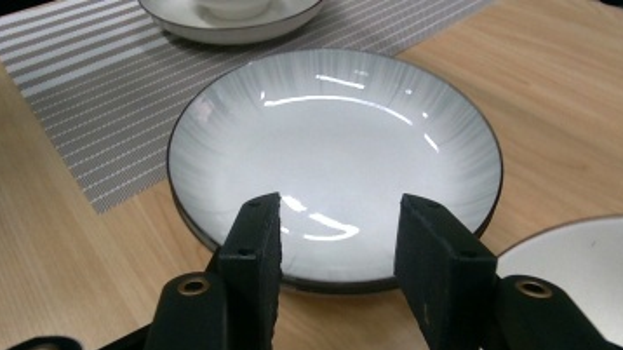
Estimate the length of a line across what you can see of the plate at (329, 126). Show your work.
Actual span ≈ 16.9 cm
Opposite edges: (169, 159), (499, 181)
Span in pixels = sqrt((499 - 169)^2 + (181 - 159)^2) = 331 px
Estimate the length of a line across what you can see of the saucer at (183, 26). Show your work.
Actual span ≈ 12.7 cm
Opposite edges: (155, 22), (307, 22)
Span in pixels = 307 - 155 = 152 px
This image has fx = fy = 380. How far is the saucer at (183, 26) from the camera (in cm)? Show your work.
Distance from the camera = focal length * actual span / span in pixels = 380 * 12.7 / 152 = 31.8 cm
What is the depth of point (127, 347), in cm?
6.6
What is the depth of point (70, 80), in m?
0.31
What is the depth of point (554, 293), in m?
0.07
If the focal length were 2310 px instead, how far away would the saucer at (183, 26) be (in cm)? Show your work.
Distance from the camera = focal length * actual span / span in pixels = 2310 * 12.7 / 152 = 193.0 cm
